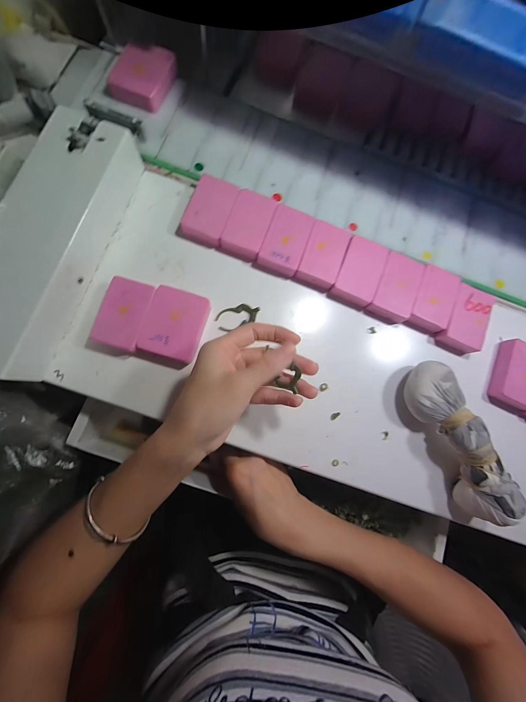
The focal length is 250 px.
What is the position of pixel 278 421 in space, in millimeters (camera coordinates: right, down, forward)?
(16, 72, 262)

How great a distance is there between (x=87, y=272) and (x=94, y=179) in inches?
3.46

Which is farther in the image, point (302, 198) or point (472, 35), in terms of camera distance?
point (302, 198)

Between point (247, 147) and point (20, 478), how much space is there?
0.447 metres

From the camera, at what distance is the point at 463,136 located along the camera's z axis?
1.088ft

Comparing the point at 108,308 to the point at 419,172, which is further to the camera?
the point at 419,172

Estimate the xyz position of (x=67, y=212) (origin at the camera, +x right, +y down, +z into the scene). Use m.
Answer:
(-0.181, -0.128, 0.236)

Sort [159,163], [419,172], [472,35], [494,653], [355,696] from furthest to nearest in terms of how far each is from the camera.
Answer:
[419,172] → [159,163] → [494,653] → [472,35] → [355,696]

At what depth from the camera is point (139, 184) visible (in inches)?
11.36

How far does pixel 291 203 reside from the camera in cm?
29.8

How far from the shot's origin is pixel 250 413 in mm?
258

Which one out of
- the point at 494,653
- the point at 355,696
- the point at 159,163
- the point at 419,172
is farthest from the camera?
the point at 419,172

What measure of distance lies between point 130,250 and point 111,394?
6.00 inches

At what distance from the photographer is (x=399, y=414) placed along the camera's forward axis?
0.911ft

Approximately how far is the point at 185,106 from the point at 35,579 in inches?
18.87

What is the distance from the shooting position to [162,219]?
284mm

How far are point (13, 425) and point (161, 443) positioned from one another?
0.549 feet

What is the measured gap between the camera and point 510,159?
0.331m

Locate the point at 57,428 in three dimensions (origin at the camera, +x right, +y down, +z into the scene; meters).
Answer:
(-0.241, 0.091, 0.299)

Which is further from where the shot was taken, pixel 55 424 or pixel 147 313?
pixel 55 424

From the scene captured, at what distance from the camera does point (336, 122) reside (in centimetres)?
34.6

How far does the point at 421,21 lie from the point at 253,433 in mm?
351

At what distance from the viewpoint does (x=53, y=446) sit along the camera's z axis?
28.7cm
